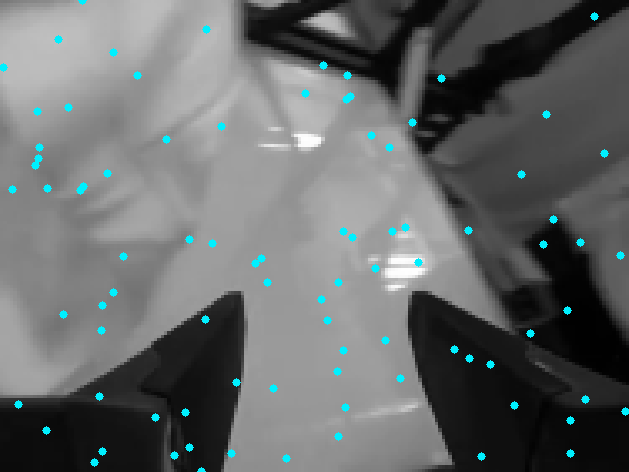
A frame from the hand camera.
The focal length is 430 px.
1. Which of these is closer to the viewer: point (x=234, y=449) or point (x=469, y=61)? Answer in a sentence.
Point (x=234, y=449) is closest.
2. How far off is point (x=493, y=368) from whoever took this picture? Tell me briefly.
Close to 0.071 m.
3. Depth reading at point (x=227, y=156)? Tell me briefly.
0.444 m or so.
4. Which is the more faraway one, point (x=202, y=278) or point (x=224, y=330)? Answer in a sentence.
Point (x=202, y=278) is further away.
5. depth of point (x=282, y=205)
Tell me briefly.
Close to 0.448 m.
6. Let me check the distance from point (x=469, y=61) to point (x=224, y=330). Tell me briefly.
approx 0.736 m
